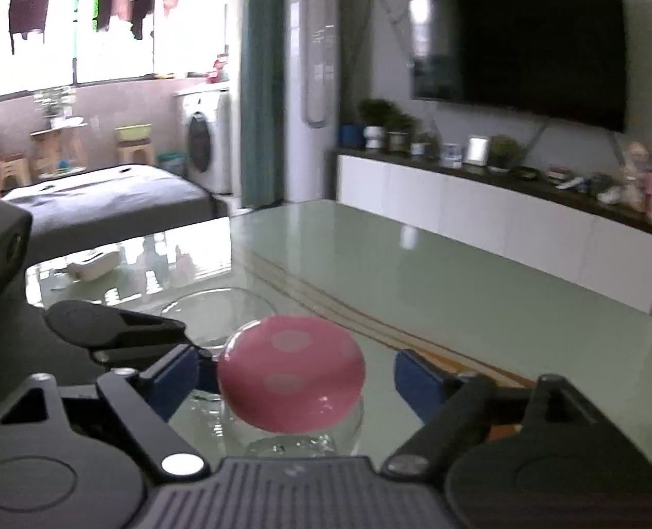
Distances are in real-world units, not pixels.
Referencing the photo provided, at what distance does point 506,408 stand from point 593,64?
1.904 meters

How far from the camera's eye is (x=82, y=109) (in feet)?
8.242

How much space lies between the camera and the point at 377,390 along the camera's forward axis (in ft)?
1.120

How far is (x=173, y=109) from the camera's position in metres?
3.090

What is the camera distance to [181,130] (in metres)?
3.207

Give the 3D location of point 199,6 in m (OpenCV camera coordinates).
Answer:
(-1.132, -2.427, 2.860)

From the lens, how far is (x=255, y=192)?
253.8 centimetres

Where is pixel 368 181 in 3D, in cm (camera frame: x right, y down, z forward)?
(25.0, -48.5, 220.0)

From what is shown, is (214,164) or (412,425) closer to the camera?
(412,425)

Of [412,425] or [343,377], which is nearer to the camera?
[343,377]

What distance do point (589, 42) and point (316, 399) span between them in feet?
6.356

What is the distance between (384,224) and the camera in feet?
2.604

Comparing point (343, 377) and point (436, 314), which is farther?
point (436, 314)

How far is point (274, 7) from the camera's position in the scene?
2.115 metres

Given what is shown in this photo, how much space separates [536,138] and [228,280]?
180.8 cm

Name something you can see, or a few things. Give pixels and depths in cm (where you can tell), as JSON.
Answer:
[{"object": "cup", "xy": [216, 306]}, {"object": "cap", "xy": [290, 373], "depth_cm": 15.2}]

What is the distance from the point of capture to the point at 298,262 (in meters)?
0.617

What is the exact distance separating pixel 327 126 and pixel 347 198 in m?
0.499
